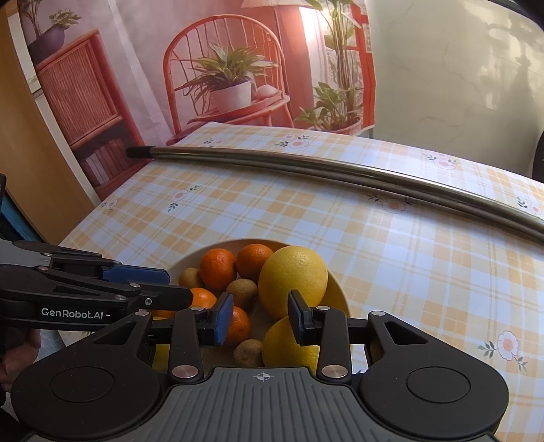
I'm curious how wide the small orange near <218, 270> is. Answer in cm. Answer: 3.5 centimetres
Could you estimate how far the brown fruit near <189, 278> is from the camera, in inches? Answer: 9.4 inches
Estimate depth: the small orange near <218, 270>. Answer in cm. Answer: 23.3 centimetres
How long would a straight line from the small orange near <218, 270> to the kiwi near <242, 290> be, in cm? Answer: 3.2 centimetres
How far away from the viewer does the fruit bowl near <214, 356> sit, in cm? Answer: 19.8 centimetres
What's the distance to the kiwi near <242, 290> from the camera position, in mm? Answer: 218 millimetres
